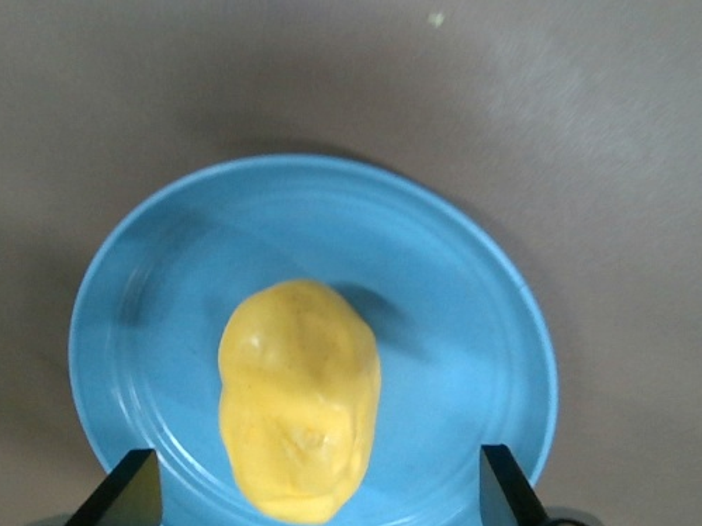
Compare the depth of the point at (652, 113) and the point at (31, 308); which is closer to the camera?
The point at (652, 113).

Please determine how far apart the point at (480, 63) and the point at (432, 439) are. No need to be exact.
0.15 m.

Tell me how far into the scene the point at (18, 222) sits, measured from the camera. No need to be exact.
0.24 m.

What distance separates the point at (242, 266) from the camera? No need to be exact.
0.22 m.

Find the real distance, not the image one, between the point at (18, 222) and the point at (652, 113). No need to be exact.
0.26 m.

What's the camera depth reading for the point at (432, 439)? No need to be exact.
0.23 m.

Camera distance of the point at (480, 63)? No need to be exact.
0.19 m.

